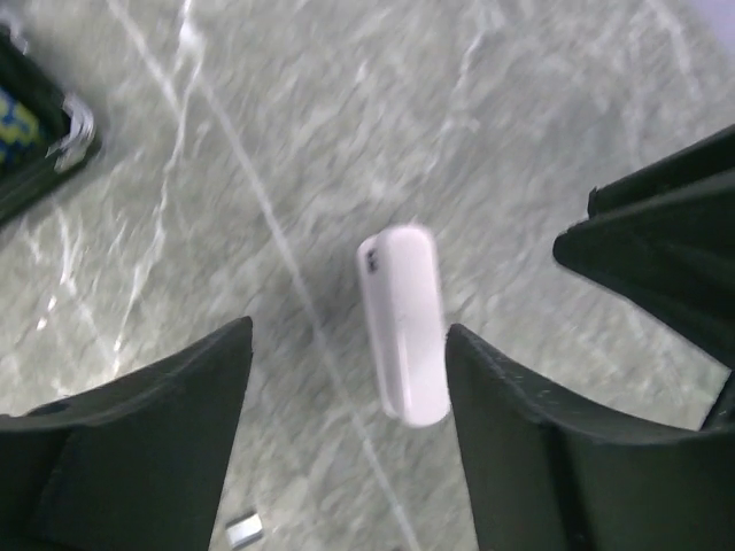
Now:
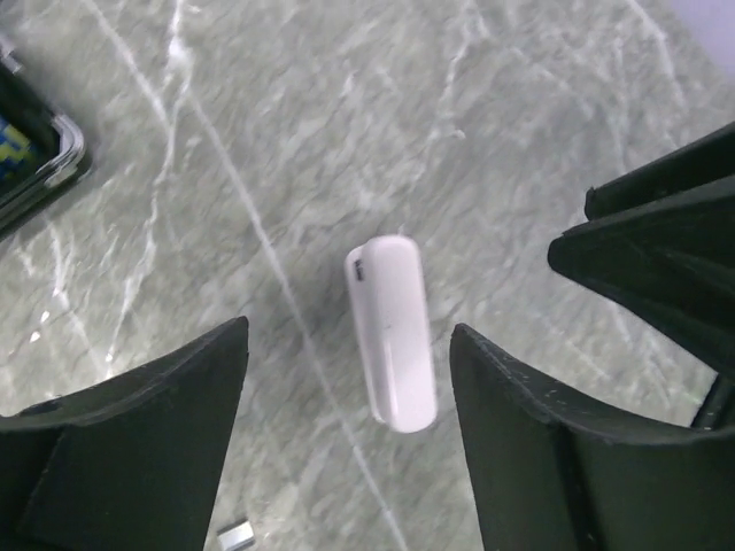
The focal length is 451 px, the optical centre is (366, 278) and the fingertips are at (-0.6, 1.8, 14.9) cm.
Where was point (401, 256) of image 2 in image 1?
[414, 248]
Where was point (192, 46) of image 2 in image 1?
[203, 31]
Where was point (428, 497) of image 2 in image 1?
[438, 493]
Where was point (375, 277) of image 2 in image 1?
[388, 269]
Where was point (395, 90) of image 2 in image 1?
[409, 79]
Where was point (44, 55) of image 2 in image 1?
[53, 36]
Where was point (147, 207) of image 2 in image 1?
[157, 193]
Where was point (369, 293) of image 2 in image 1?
[381, 284]
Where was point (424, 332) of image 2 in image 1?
[438, 324]
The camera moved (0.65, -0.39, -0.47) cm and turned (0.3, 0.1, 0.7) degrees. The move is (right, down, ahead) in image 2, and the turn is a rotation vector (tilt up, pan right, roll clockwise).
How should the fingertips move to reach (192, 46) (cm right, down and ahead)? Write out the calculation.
Same point in image 1: (203, 31)
Lens distortion: small, but the parallax is too slight for a reliable depth
Depth by eye ≈ 26.6 cm
Right of the camera ≈ -10.4 cm
Down from the camera ≈ -13.9 cm
Offset = (right, down, depth) − fingertips = (-10.4, -13.9, 26.6) − (-0.6, 1.8, 14.9) = (-9.8, -15.7, 11.7) cm
Between the fingers? no
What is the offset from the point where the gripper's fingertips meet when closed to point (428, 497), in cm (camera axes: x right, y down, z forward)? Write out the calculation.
Same point in image 1: (438, 493)
Lens distortion: small
With the camera's turn undone = (438, 493) rotated by (-0.3, -0.1, -0.7) degrees = (440, 495)
Shift in x = 440 − 428 = 12 px
Pixels from centre = 440 − 366 = 74 px
Depth = (focal length × move right − pixels from centre × move ahead) ÷ shift = (451 × 0.65 − 74 × (-0.47)) ÷ 12 = (293.15 − (-34.78)) ÷ 12 = 327.93 ÷ 12 = 27.3 cm
Right of the camera ≈ 3.8 cm
Down from the camera ≈ 13.4 cm
Offset = (right, down, depth) − fingertips = (3.8, 13.4, 27.3) − (-0.6, 1.8, 14.9) = (4.4, 11.6, 12.4) cm
Between the fingers? no
